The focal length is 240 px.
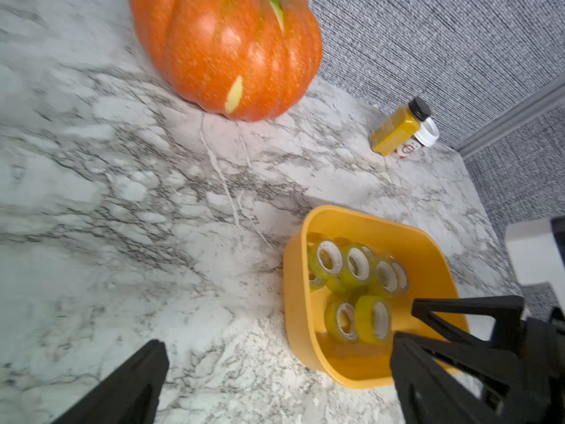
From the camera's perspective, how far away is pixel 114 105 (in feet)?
0.814

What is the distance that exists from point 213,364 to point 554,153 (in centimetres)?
82.9

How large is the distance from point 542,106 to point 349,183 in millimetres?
590

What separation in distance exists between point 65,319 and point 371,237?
1.043ft

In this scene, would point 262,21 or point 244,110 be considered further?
point 244,110

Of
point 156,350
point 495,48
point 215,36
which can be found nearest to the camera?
point 156,350

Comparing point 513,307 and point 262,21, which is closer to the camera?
point 513,307

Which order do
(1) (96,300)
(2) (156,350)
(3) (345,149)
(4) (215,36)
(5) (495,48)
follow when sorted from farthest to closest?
(5) (495,48), (3) (345,149), (4) (215,36), (1) (96,300), (2) (156,350)

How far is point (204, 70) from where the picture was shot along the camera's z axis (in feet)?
0.755

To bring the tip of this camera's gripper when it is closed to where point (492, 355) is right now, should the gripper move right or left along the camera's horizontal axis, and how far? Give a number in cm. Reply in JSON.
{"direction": "right", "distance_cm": 13.5}

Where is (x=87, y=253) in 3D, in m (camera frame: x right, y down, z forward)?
(-0.159, 0.032, 0.187)

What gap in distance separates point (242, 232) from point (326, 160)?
19.8cm

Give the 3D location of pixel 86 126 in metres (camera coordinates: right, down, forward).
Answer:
(-0.191, -0.078, 0.225)

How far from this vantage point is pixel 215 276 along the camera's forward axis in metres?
0.231

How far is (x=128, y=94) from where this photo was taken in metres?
0.261

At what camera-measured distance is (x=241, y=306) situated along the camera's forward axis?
0.232 metres

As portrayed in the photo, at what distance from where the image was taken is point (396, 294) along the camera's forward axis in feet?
0.987

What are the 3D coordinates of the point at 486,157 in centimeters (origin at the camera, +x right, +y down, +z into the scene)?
(56.5, -14.3, 68.1)

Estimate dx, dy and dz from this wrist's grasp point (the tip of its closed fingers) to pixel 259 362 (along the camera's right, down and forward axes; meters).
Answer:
(-0.018, 0.080, 0.125)

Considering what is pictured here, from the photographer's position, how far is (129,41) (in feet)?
0.951

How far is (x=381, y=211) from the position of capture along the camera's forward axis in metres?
0.410

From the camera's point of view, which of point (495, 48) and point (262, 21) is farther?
point (495, 48)

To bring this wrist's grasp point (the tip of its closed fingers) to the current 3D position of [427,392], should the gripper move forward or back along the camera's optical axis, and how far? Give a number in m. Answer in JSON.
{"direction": "back", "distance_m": 0.022}

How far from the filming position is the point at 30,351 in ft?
0.497

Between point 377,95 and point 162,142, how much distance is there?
0.506 m

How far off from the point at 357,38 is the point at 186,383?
1.872 feet

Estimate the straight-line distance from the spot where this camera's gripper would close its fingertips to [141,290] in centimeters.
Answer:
15.5
